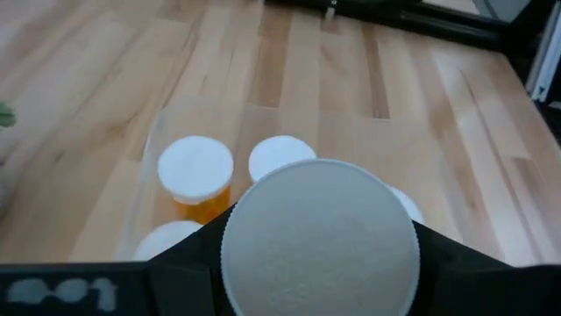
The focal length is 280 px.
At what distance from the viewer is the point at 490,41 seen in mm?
475

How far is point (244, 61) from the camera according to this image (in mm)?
353

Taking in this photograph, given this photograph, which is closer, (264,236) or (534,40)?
(264,236)

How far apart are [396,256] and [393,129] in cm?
28.7

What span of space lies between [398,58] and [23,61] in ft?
1.516

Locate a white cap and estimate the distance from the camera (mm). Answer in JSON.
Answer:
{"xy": [320, 237], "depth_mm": 67}

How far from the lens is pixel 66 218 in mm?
210

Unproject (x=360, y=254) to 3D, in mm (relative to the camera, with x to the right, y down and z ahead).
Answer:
(18, 21, 65)

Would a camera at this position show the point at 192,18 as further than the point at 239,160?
Yes

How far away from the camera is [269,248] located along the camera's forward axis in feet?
0.217

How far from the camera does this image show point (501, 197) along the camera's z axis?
297 mm

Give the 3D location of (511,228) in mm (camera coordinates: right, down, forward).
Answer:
(225, 66, 276)

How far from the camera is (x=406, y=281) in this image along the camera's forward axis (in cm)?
6.3

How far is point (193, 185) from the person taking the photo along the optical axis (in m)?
0.165

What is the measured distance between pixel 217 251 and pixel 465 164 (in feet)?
1.092

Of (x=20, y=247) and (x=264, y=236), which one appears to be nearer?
(x=264, y=236)

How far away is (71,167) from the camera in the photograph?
23.4 cm

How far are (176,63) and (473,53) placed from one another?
0.469m
